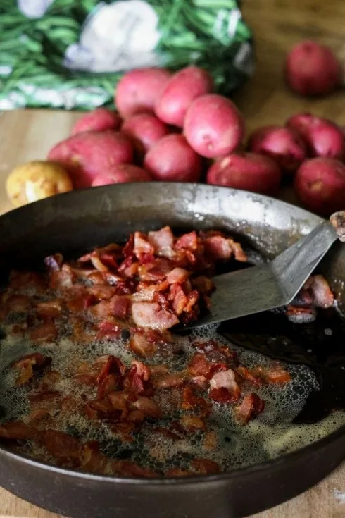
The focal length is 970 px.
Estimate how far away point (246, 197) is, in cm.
66.2
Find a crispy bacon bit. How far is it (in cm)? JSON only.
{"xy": [153, 316], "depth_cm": 61.2}
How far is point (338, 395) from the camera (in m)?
0.572
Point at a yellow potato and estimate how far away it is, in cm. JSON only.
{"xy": [36, 182], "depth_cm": 70.3}
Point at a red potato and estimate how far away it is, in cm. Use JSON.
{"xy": [91, 154], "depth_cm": 72.8}
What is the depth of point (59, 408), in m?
0.559
